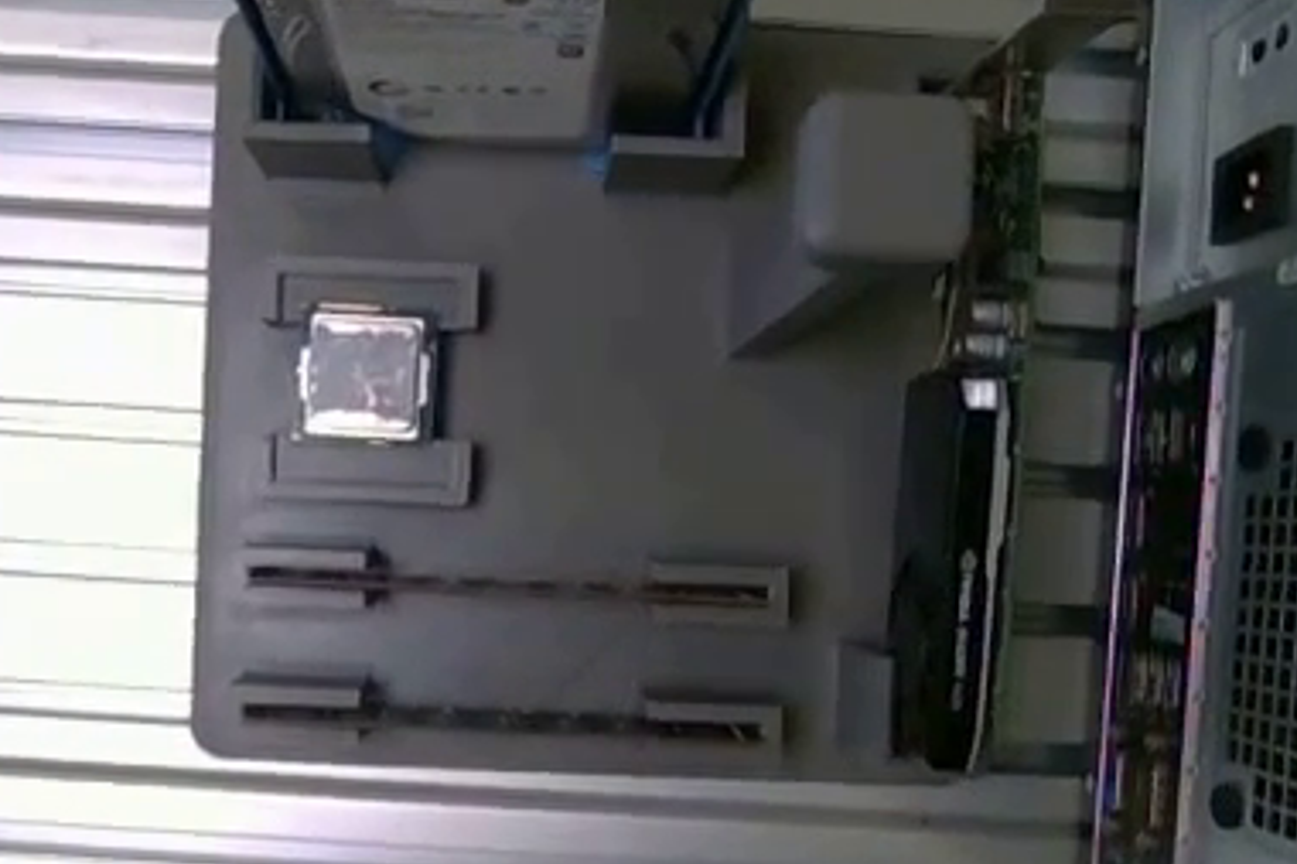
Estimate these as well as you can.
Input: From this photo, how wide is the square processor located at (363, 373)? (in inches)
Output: about 1.4 in
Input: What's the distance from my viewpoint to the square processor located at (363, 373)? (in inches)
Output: about 14.1 in
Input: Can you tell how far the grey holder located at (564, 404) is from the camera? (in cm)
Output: about 36.9 cm
